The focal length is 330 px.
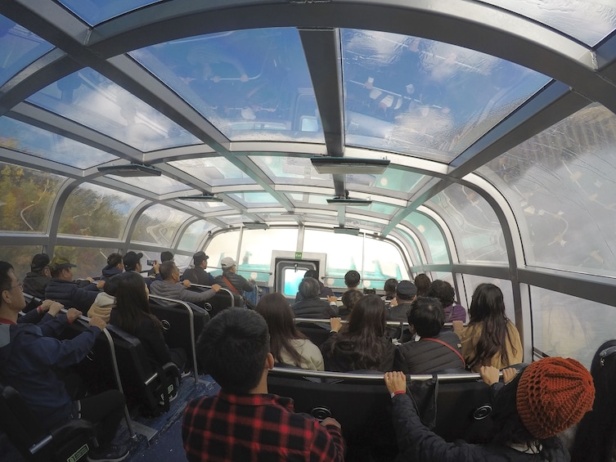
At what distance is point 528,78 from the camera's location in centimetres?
282

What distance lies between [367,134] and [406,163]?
1014 mm

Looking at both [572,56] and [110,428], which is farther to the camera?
[110,428]

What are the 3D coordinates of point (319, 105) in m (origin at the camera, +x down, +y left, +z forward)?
(-1.44, -0.13, 3.78)

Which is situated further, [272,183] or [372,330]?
[272,183]

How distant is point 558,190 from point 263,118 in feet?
13.0

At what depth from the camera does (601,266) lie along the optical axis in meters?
3.81

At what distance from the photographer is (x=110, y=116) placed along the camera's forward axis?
4605mm

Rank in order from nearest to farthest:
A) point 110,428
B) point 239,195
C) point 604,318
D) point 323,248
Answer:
point 110,428, point 604,318, point 239,195, point 323,248

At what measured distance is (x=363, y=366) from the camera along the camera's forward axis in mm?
2613

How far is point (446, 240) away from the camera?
930 centimetres

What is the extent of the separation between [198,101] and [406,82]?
99.1 inches

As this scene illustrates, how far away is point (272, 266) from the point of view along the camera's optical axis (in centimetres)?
1195

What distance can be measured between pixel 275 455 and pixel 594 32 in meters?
3.08

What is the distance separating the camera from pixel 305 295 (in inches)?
191

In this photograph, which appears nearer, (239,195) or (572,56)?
(572,56)

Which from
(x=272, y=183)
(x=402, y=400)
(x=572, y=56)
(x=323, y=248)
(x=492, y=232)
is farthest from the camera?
(x=323, y=248)

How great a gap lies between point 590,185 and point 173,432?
200 inches

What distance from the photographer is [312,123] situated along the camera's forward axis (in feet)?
14.6

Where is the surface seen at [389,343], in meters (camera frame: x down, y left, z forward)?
(0.95, -0.69, 2.76)

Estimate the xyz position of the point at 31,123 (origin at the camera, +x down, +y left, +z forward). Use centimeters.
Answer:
(-147, 377, 449)

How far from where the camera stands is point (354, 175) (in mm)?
7195

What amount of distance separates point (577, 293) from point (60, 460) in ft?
17.2
